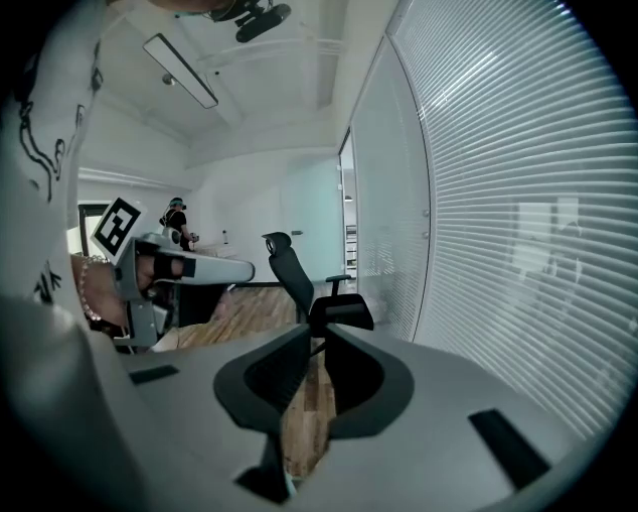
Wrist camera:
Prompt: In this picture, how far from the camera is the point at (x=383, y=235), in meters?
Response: 1.091

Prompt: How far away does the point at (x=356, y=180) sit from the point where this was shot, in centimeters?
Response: 160.2

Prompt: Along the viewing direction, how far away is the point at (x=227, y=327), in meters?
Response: 1.666

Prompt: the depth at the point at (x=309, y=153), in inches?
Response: 94.0

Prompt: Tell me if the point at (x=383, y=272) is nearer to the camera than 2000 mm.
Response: yes

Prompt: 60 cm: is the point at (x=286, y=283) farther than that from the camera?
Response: yes

